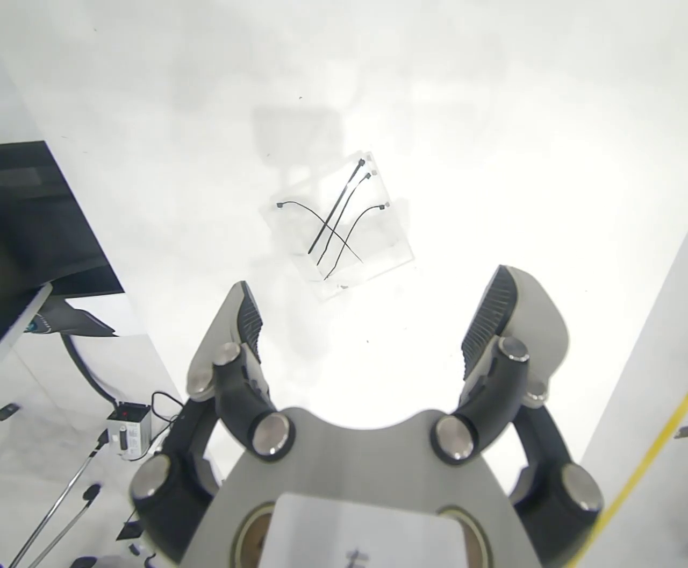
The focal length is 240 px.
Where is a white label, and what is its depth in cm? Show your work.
Position in the image: (312, 531)
Edge pixels: (269, 530), (462, 530)
Size in the image = 462 - 269 = 193 px
True size ≈ 3.6 cm
Distance from the camera = focal length · true size / size in the image = 240 · 3.6 / 193 = 4.5 cm
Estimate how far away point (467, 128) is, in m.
0.203
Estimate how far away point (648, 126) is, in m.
0.216
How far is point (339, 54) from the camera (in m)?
0.177
